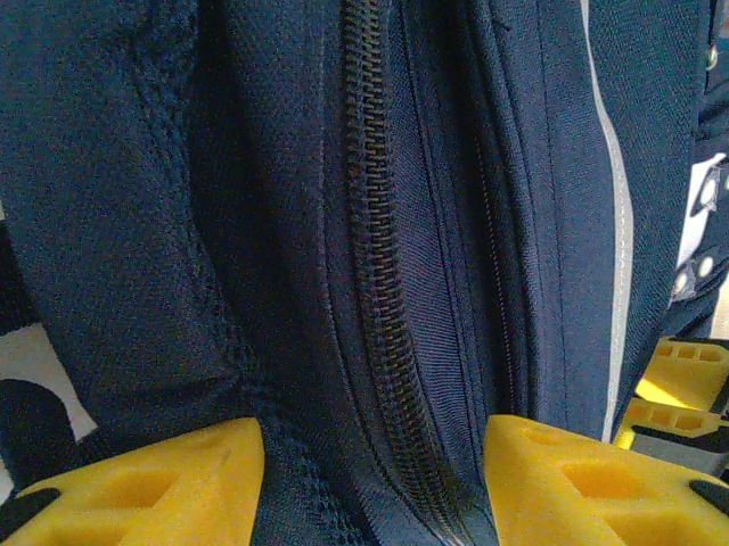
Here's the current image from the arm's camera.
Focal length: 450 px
How far must you still advance to be level with the closed zipper at (x=376, y=262)? No need to be exact.
Answer: 9mm
Going by the picture from the wrist, should the gripper shift up or shift down to point at the closed zipper at (x=376, y=262)?
A. up B. down
Answer: A. up
